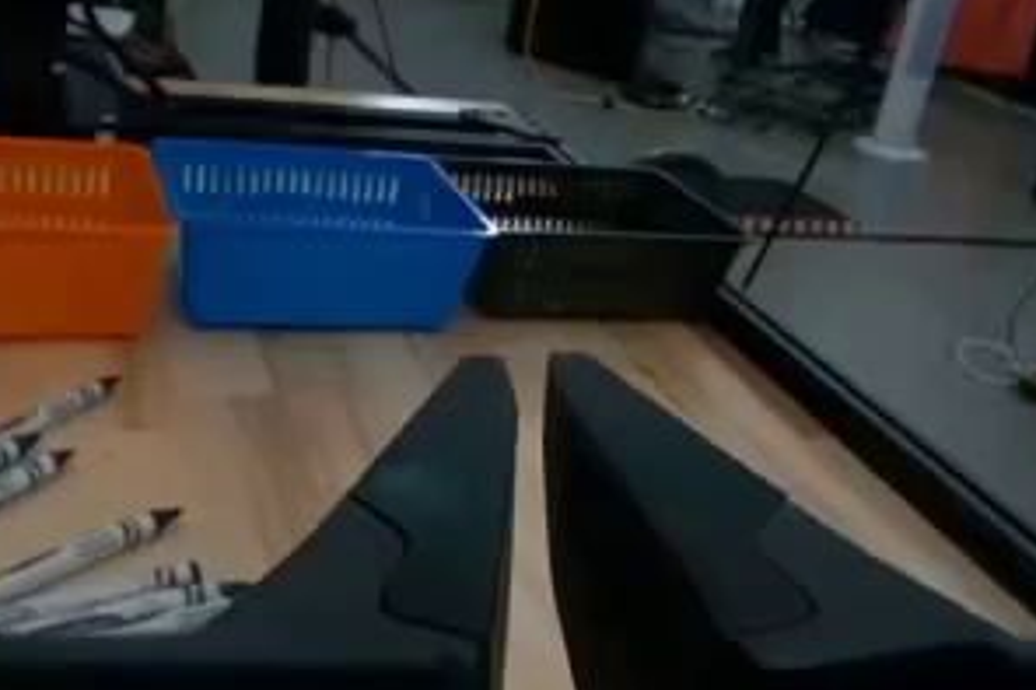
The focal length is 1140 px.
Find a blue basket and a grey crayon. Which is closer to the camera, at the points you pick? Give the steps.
Blue basket: pixel (337, 236), depth: about 51.5 cm
Grey crayon: pixel (141, 527), depth: about 37.2 cm
Depths: 37.2 < 51.5
Closer to the camera: grey crayon
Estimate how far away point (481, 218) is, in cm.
54.5
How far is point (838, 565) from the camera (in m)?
0.07
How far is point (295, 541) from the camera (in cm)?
38.8
